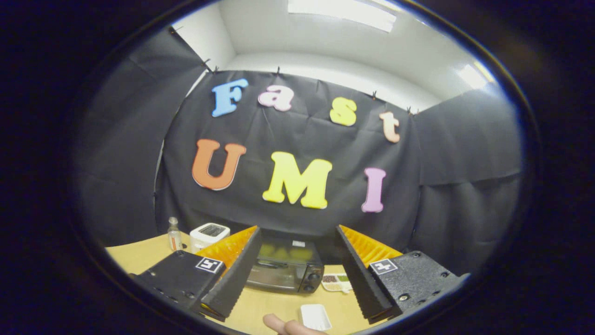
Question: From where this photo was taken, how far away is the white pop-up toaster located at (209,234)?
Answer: 462 mm.

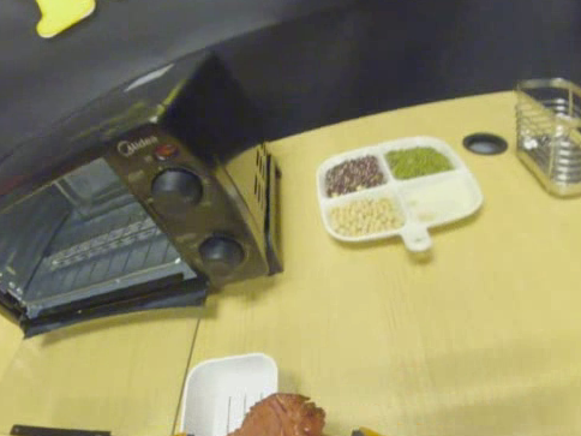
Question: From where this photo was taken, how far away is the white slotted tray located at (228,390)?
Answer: 249 mm.

